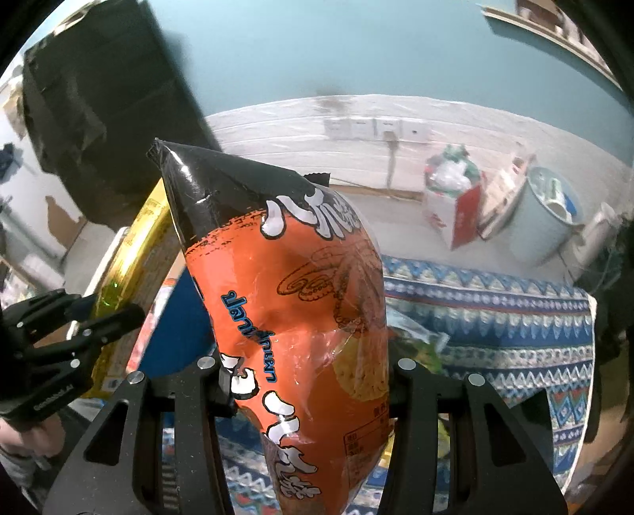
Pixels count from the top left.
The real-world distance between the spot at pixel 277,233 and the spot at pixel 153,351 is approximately 28 cm.
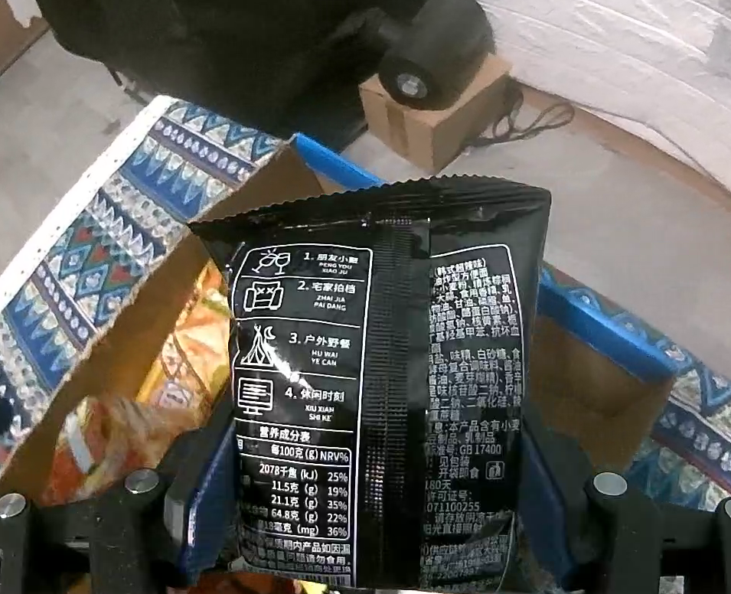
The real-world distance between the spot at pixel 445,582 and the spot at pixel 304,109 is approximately 74 cm.
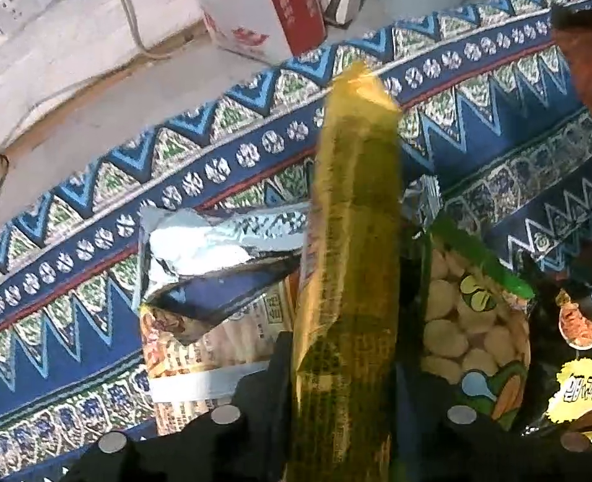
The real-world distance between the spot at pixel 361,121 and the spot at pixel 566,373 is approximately 13 cm.
